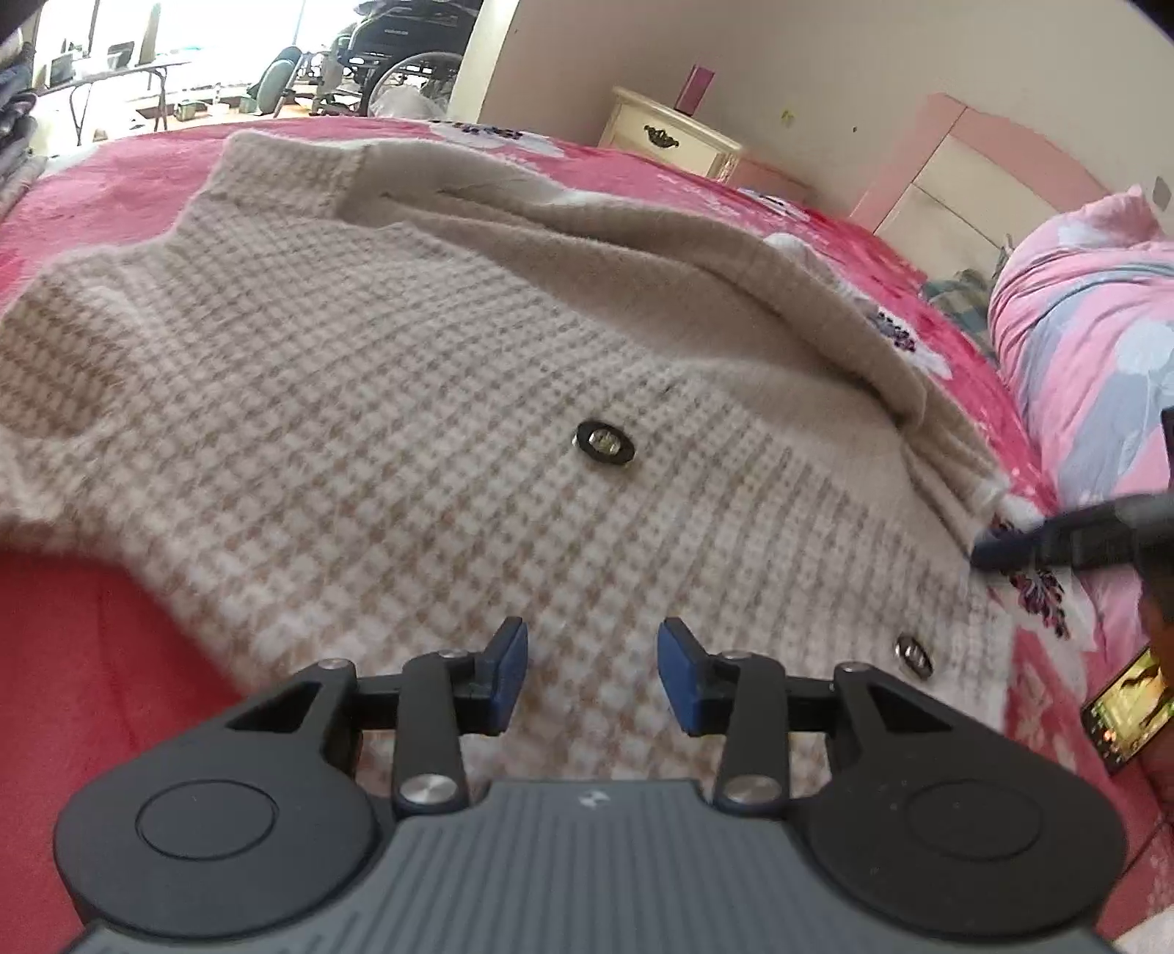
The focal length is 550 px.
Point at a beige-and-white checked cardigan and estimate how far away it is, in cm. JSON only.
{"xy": [410, 409], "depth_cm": 20.8}
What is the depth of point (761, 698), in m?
0.083
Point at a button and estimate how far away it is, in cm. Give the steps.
Pixel: (603, 442)
Edge pixels: (576, 429), (632, 457)
Apparent span = √((632 − 576)² + (457 − 429)²) = 63 px
Actual span ≈ 2.7 cm
Distance = focal length × actual span / apparent span = 550 × 2.7 / 63 = 23.6 cm
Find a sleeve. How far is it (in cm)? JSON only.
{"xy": [659, 270], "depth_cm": 36.1}
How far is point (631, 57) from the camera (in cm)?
132.6
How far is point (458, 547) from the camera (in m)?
0.176
